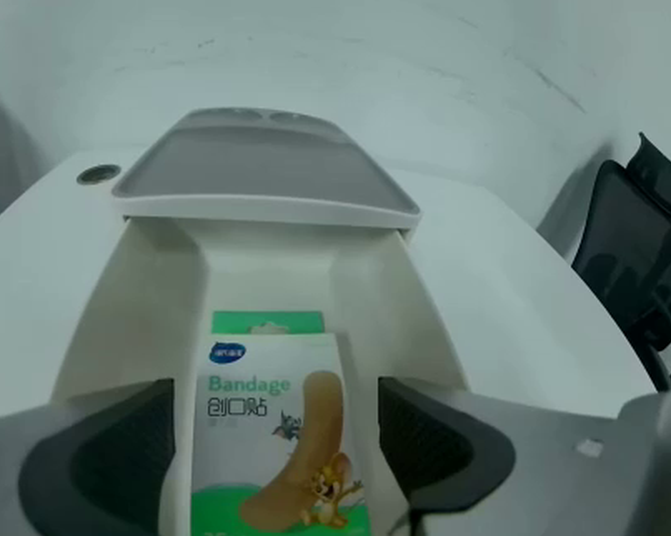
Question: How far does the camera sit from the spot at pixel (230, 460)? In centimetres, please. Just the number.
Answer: 8.4

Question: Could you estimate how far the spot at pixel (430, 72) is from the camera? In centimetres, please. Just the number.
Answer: 39.3

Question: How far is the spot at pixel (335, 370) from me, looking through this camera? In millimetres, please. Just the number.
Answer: 127

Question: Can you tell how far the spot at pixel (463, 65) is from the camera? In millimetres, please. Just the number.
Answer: 393

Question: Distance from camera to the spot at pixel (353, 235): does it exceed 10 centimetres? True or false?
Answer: true

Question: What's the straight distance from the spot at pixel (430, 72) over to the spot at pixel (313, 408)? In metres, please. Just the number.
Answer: 0.546

